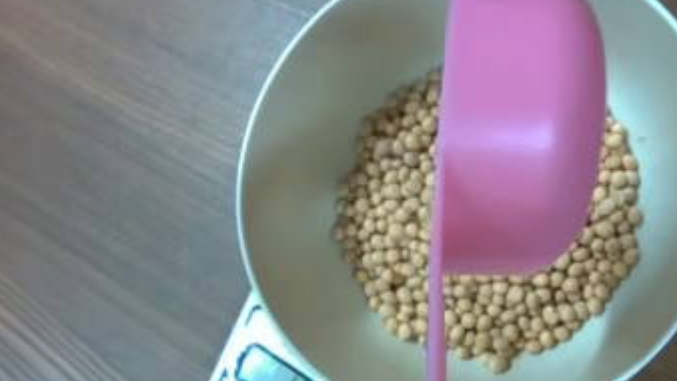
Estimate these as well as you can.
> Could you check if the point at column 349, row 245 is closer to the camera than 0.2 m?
No
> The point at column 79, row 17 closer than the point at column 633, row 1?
No
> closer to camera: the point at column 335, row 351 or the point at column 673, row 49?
The point at column 673, row 49
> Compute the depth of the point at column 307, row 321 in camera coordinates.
0.241 m
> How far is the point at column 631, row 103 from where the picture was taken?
0.239 m
